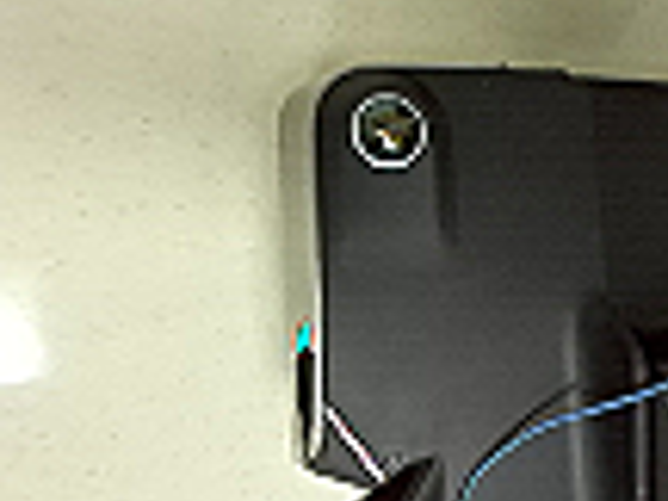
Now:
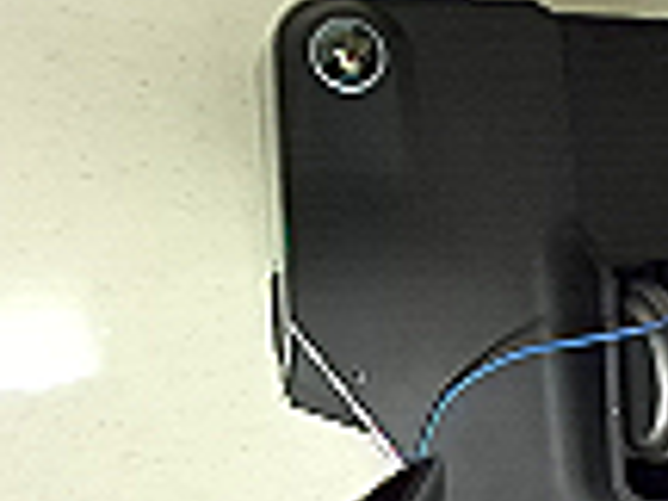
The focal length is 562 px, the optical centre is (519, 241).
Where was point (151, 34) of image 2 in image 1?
[155, 67]
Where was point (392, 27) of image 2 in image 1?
[431, 104]
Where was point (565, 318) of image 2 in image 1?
[595, 396]
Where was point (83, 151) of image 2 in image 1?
[79, 188]
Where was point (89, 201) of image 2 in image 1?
[85, 240]
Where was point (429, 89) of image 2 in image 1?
[466, 164]
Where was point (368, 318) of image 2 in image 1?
[403, 397]
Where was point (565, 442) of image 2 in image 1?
out of view
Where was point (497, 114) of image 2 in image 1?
[531, 189]
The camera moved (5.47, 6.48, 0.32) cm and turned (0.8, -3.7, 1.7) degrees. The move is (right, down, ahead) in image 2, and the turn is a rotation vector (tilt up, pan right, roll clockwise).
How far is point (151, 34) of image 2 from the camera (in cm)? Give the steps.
Same point in image 1: (155, 67)
Lens distortion: small
Without the rotation = (155, 67) rotated by (-0.8, 3.7, -1.7) degrees = (201, 92)
Shift in y = 92 - 34 = 58 px
Pixels from centre = 92 - 241 = -149 px
Depth = (focal length * move down - pixels from centre * move ahead) / shift = (562 * 6.48 - (-149) * 0.32) / 58 = (3641.76 - (-47.68)) / 58 = 3689.44 / 58 = 63.6 cm
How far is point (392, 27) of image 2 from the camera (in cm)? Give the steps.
Same point in image 1: (431, 104)
Lens distortion: small
Without the rotation = (431, 104) rotated by (-0.8, 3.7, -1.7) degrees = (464, 115)
Shift in y = 115 - 27 = 88 px
Pixels from centre = 115 - 241 = -126 px
Depth = (focal length * move down - pixels from centre * move ahead) / shift = (562 * 6.48 - (-126) * 0.32) / 88 = (3641.76 - (-40.32)) / 88 = 3682.08 / 88 = 41.8 cm
